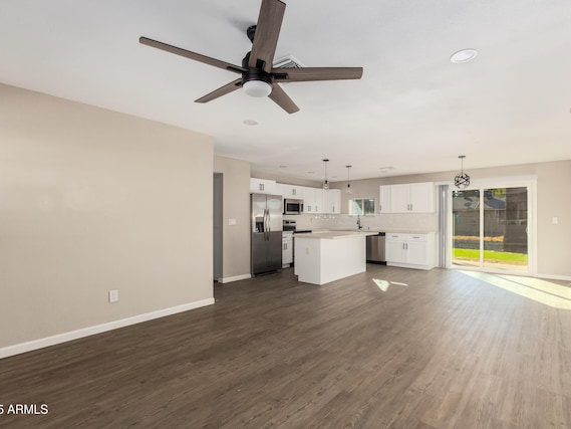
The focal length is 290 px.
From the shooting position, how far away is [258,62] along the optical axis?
1871 mm

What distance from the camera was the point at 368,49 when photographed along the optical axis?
215 cm

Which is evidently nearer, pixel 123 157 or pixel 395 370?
pixel 395 370

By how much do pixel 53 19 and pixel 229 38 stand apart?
111 cm

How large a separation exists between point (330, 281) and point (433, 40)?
15.6ft

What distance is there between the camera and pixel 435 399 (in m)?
2.14

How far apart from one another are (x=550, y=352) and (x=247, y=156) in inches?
208

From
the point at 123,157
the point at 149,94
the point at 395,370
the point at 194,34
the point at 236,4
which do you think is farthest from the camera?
the point at 123,157

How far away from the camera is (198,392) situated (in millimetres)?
2319

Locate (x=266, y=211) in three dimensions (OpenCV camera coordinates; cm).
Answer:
(-43, -7, 688)

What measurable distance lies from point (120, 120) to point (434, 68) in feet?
11.5

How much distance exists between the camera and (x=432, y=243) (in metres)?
7.52

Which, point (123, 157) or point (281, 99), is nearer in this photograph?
point (281, 99)

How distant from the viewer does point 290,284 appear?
5836mm

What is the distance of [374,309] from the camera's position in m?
4.21

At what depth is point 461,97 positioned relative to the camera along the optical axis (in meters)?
2.94

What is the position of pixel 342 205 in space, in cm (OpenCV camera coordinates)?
(193, -30, 973)

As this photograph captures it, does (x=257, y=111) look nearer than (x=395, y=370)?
No

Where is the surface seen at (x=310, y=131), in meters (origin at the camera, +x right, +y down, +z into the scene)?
(0.37, -1.19, 4.19)

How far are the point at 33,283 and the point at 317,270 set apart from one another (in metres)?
4.22

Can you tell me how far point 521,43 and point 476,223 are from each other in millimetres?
6168

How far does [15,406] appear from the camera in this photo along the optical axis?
7.23 feet

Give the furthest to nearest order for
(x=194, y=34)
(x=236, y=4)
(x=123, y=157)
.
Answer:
(x=123, y=157) → (x=194, y=34) → (x=236, y=4)
